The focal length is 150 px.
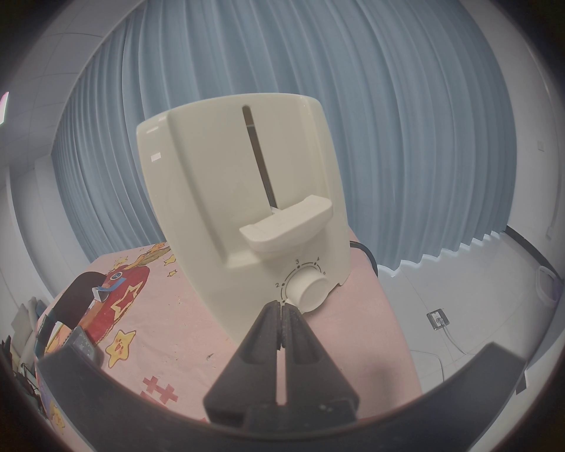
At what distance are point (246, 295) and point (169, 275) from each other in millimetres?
223

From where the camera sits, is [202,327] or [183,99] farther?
[183,99]

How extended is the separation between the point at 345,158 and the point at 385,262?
79.9 centimetres

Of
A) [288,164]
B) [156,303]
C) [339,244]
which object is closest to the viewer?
[288,164]

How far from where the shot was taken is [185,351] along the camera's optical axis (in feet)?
0.326

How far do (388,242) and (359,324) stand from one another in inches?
40.94

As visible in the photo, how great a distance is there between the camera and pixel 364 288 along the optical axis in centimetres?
12.5

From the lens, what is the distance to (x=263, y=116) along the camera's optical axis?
0.074m

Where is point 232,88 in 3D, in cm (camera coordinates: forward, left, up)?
(56.7, 24.5, 66.5)

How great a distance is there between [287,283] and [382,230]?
39.37 inches

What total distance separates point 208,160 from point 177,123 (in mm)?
23

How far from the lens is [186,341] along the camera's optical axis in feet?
0.357

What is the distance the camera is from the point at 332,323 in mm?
106

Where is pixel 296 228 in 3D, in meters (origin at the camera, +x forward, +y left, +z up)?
(0.074, -0.007, -0.002)

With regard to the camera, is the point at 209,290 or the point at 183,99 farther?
the point at 183,99

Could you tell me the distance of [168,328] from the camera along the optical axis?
0.123 m

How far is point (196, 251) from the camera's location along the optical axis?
2.75 inches

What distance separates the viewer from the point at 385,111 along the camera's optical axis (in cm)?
56.9

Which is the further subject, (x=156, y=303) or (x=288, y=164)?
(x=156, y=303)

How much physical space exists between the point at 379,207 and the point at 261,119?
3.034 ft

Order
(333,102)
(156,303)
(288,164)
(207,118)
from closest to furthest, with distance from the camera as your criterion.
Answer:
(207,118)
(288,164)
(156,303)
(333,102)

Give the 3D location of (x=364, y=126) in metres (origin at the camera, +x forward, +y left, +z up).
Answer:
(0.624, -0.408, 0.490)

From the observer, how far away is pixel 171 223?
0.062m
